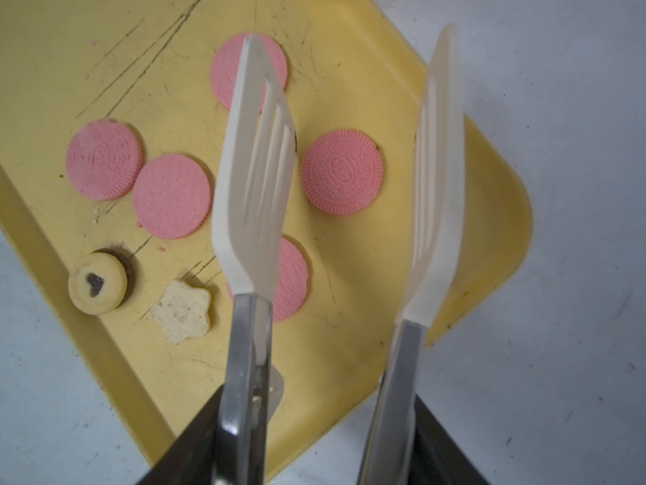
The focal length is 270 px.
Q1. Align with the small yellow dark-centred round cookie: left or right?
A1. Left

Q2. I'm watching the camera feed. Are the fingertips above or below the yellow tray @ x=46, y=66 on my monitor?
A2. Below

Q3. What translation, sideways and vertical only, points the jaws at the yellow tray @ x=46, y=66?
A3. Left by 15.8 centimeters, up by 10.3 centimeters

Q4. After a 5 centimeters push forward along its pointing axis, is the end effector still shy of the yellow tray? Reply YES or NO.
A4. YES

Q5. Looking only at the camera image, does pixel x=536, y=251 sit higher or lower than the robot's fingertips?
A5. Higher

